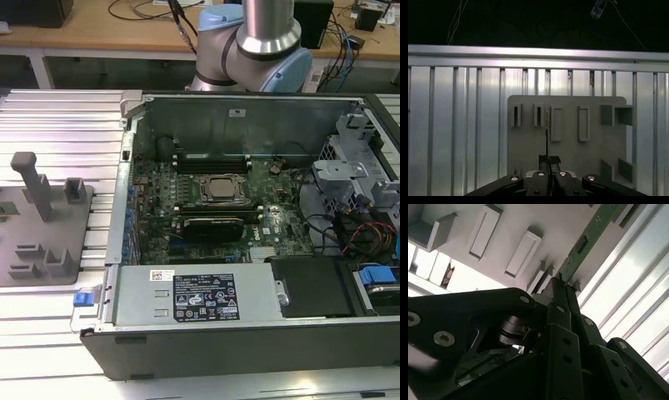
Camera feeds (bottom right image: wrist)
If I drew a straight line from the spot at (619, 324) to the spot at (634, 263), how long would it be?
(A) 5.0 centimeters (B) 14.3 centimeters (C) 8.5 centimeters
C
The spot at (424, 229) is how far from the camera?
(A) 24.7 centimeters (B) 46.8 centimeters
A
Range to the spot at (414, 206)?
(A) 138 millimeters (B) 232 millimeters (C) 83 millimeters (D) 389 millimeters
B
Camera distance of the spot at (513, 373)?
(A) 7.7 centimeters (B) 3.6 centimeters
A
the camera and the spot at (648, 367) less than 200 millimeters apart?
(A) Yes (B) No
A
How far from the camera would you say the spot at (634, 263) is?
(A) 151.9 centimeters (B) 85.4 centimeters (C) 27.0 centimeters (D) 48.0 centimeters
C
